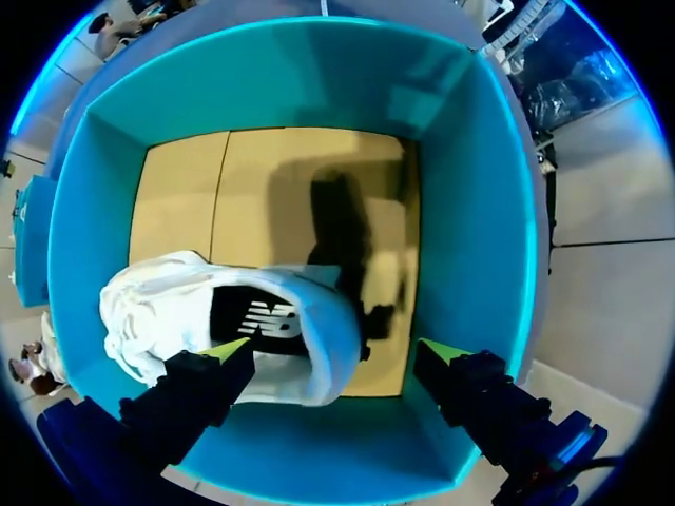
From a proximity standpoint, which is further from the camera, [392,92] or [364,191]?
[364,191]

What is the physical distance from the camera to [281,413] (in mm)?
164

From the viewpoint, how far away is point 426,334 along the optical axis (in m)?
0.18

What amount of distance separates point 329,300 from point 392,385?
150 mm

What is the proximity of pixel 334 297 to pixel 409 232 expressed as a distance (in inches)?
4.48

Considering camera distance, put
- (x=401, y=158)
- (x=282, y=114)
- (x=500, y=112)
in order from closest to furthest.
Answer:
(x=500, y=112)
(x=282, y=114)
(x=401, y=158)

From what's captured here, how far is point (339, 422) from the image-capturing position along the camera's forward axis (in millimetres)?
160

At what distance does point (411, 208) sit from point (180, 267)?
222 mm

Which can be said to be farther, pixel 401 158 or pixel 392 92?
pixel 401 158

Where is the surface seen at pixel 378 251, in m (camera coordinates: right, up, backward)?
(0.040, 0.006, -0.209)

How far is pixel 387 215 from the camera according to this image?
0.21 meters

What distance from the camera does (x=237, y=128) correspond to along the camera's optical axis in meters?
0.20

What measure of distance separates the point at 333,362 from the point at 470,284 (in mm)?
98

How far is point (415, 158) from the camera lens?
0.699 feet

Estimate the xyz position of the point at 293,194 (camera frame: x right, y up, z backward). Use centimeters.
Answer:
(-4.1, 6.2, -20.9)

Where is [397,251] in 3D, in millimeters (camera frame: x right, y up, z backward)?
(59, 7, -210)

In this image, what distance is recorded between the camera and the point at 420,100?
14.7 cm

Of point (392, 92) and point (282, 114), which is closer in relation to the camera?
point (392, 92)

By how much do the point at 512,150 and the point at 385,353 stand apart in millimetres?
203

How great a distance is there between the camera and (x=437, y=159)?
17.1 centimetres

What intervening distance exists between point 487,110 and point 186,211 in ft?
0.94

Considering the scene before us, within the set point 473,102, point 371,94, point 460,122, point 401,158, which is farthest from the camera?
point 401,158

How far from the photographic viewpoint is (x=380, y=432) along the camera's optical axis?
5.67 inches
